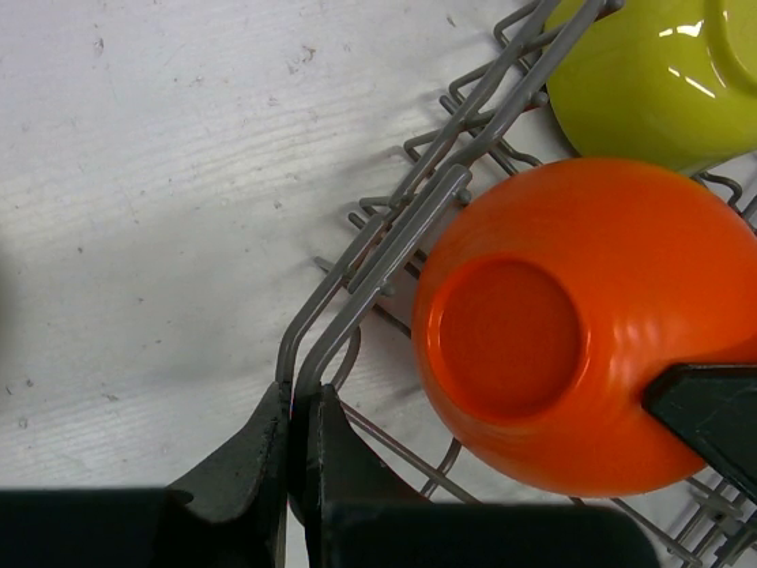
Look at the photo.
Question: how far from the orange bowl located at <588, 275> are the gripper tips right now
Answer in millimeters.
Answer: 83

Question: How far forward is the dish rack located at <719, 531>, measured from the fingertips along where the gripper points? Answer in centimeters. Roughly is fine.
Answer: 3

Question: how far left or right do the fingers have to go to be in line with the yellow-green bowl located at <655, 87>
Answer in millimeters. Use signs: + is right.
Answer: 121

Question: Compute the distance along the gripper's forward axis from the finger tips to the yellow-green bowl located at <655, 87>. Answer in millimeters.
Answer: 102

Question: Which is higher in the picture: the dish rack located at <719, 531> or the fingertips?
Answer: the fingertips

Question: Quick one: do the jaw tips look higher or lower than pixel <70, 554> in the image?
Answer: higher

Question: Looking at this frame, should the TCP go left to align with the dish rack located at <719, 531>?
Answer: no

